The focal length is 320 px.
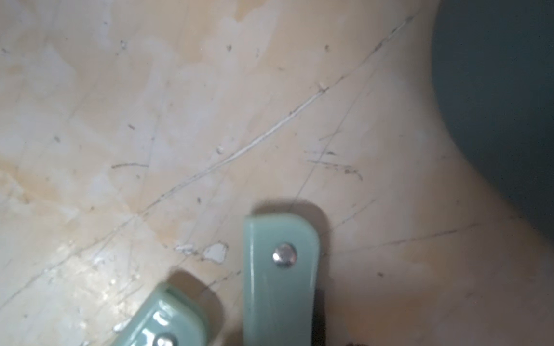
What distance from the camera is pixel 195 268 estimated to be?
0.098 metres

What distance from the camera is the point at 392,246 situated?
0.099 m

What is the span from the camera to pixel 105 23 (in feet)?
0.329

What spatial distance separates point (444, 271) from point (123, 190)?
0.335ft

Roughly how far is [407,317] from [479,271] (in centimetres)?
2.7

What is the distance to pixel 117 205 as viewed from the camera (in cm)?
9.9

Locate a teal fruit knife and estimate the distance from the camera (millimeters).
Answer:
[278,287], 90 millimeters

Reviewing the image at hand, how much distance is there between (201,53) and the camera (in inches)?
3.95

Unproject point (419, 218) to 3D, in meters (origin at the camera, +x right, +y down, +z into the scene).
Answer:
(0.045, 0.013, 0.100)

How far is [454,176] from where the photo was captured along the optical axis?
0.330ft

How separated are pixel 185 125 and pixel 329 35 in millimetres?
51

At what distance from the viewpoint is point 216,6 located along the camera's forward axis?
0.331 ft

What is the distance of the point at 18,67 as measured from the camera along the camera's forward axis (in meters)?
0.099

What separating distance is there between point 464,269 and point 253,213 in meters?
0.068

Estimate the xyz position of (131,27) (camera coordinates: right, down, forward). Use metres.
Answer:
(-0.043, -0.040, 0.100)

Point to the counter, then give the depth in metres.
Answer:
(20, 156), 0.098 metres
